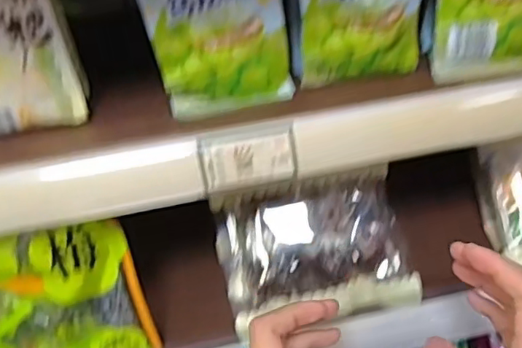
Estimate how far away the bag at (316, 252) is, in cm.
47.2
